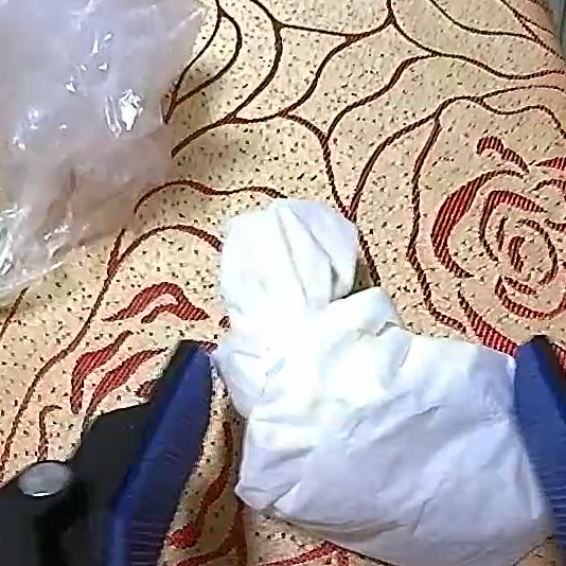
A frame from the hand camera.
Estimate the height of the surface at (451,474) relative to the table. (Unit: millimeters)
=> roughly 22 millimeters
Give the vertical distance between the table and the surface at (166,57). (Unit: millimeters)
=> roughly 45 millimeters
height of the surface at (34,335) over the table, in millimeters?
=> roughly 0 millimeters
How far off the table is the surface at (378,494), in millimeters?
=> roughly 22 millimeters
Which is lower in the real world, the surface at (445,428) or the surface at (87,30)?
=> the surface at (445,428)
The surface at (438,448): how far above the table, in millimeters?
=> roughly 25 millimeters
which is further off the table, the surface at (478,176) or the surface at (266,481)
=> the surface at (266,481)
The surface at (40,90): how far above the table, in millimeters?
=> roughly 44 millimeters
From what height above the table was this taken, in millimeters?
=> roughly 130 millimeters
